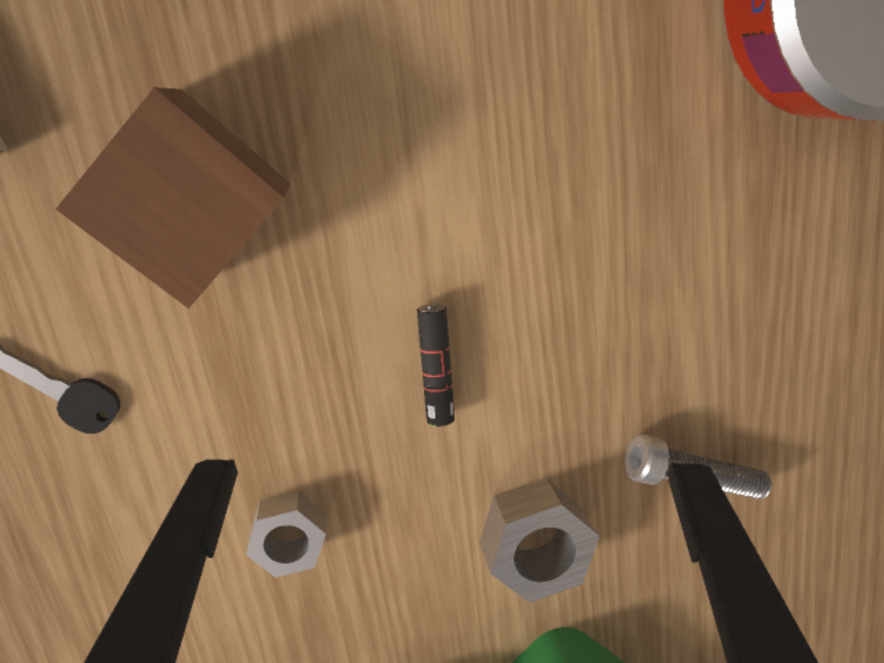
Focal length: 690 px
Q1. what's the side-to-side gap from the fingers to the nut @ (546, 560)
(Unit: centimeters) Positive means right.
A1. 3.9

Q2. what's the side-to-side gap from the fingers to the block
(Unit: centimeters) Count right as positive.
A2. -7.6

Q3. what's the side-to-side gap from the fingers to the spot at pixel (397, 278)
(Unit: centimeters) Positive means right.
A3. -1.9

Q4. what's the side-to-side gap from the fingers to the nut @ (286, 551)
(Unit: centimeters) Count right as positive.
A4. -6.2

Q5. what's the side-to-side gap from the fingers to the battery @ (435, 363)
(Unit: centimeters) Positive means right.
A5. -0.5

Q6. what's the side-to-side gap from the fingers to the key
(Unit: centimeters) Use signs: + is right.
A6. -12.9

